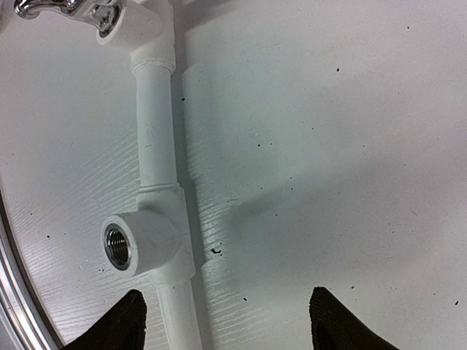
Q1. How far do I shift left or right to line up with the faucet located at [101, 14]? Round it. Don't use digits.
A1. Left by nine centimetres.

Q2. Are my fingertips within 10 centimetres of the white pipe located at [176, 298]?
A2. Yep.

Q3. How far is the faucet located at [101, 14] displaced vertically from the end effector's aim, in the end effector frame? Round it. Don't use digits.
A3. Up by thirteen centimetres.

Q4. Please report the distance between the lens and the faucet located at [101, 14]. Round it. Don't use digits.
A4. Thirteen centimetres.

